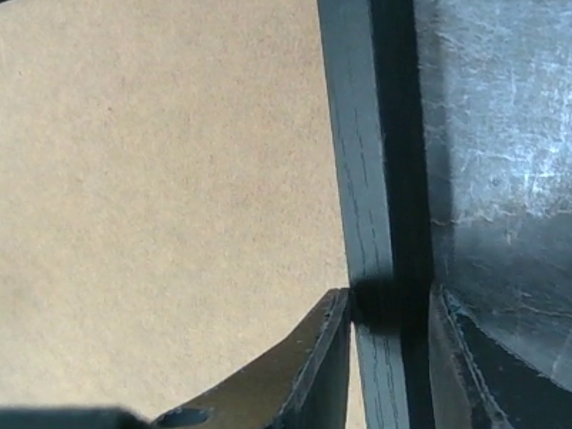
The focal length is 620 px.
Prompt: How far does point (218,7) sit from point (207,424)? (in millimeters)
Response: 134

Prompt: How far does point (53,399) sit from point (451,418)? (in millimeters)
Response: 311

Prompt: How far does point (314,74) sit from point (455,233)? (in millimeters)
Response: 54

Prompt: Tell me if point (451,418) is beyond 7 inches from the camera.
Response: Nope

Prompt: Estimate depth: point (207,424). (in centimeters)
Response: 7.2

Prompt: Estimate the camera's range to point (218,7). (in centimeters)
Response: 17.8

